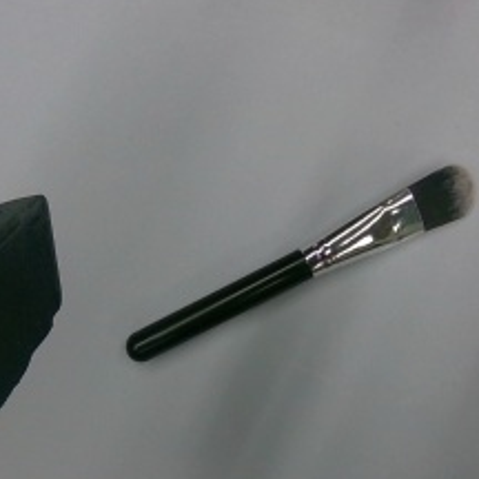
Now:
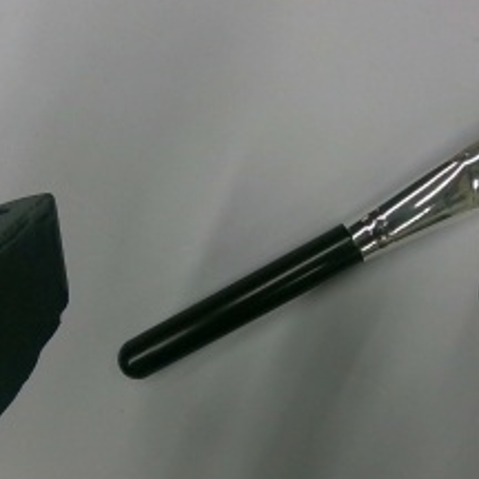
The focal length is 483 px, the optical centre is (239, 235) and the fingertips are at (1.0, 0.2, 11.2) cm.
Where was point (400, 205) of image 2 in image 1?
[340, 236]
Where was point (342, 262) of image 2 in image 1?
[297, 277]
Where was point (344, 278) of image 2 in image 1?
[301, 289]
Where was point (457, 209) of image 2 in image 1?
[383, 242]
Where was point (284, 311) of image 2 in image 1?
[255, 313]
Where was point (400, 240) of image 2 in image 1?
[341, 262]
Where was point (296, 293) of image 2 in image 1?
[263, 299]
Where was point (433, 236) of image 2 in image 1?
[367, 262]
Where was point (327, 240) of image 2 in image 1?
[287, 260]
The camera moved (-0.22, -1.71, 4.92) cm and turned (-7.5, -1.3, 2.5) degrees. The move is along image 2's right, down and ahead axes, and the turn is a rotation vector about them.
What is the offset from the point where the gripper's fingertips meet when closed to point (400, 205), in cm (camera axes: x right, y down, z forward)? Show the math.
Same point in image 1: (340, 236)
Lens distortion: small
With the camera's turn undone = (340, 236) rotated by (7.5, 1.3, -2.5) degrees = (351, 168)
Shift in x = 351 - 400 = -49 px
Pixels from centre = 351 - 239 = 112 px
Depth = (focal length * move right - pixels from centre * move ahead) / shift = (483 * (-0.22) - 112 * 4.92) / (-49) = (-106.26 - 551.04) / (-49) = -657.3 / (-49) = 13.4 cm
Right of the camera = (x - centre x) * depth / focal length = (400 - 239) * 13.4 / 483 = 4.5 cm
Down from the camera = (y - centre y) * depth / focal length = (205 - 235) * 13.4 / 483 = -0.8 cm
From the fingertips = (right, down, depth) - fingertips = (4.5, -0.8, 13.4) - (1.0, 0.2, 11.2) = (3.5, -1.0, 2.2) cm
Between the fingers? no
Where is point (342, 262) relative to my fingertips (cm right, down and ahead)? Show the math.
Same point in image 1: (297, 277)
Lens distortion: small
With the camera's turn undone = (297, 277) rotated by (7.5, 1.3, -2.5) degrees = (308, 211)
Shift in y = 211 - 262 = -51 px
Pixels from centre = 211 - 235 = -24 px
Depth = (focal length * move down - pixels from centre * move ahead) / shift = (483 * (-1.71) - (-24) * 4.92) / (-51) = (-825.93 - (-118.08)) / (-51) = -707.85 / (-51) = 13.9 cm
Right of the camera = (x - centre x) * depth / focal length = (342 - 239) * 13.9 / 483 = 3.0 cm
Down from the camera = (y - centre y) * depth / focal length = (262 - 235) * 13.9 / 483 = 0.8 cm
From the fingertips = (right, down, depth) - fingertips = (3.0, 0.8, 13.9) - (1.0, 0.2, 11.2) = (2.0, 0.6, 2.7) cm
Between the fingers? no
